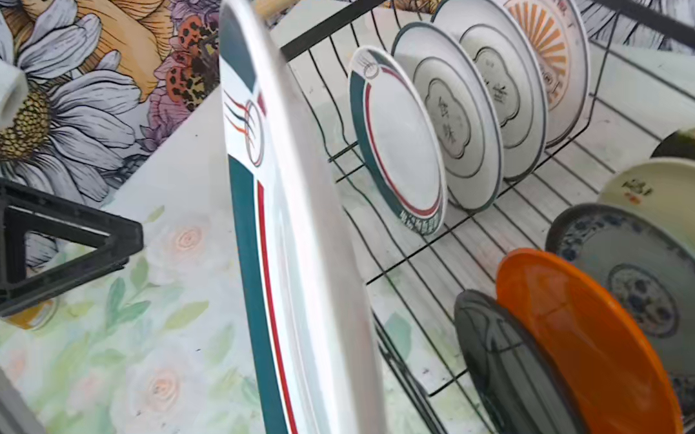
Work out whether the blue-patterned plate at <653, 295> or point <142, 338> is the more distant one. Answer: Point <142, 338>.
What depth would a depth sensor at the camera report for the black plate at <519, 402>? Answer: 262 mm.
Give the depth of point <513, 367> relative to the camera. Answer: 251 mm.
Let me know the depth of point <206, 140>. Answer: 673 mm.
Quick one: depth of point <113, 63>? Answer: 684 mm.
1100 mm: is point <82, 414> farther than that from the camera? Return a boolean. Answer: False
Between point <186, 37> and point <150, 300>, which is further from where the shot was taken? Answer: Point <186, 37>.
